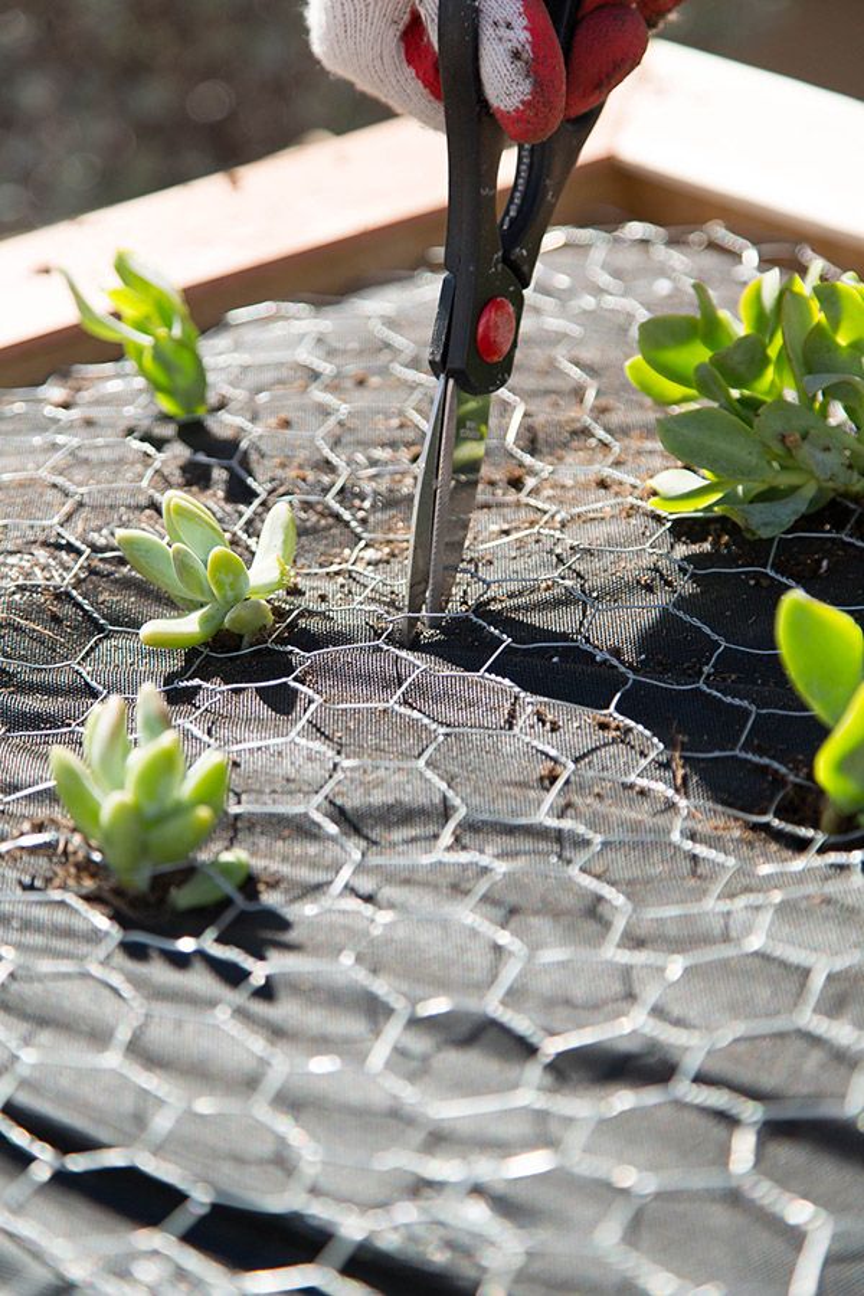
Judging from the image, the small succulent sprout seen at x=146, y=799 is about 0.049 m long.
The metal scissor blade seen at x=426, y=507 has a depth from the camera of 0.570 m.
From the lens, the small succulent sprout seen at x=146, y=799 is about 0.466 m away.
